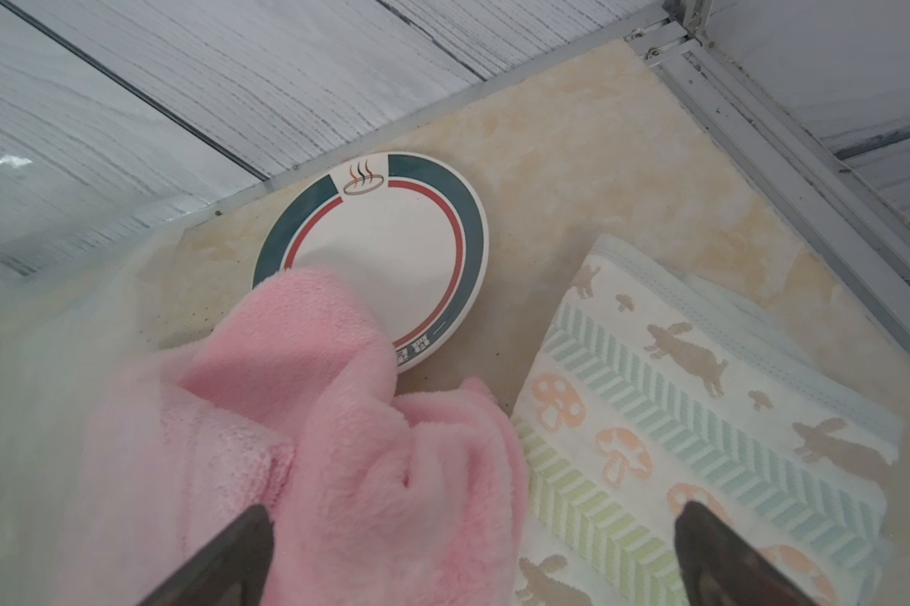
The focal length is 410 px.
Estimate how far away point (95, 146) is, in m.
0.322
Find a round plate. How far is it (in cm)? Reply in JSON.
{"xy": [392, 245], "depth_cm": 29.6}
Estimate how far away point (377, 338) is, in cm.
22.6
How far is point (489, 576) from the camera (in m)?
0.158
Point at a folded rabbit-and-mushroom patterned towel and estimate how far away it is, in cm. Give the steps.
Location: (719, 427)
Edge pixels: (518, 426), (902, 426)
Size in the image = 902 - 518 = 384 px
Actual size ~ 17.8 cm
Depth = focal length * actual size / size in the image = 410 * 17.8 / 384 = 19.0 cm
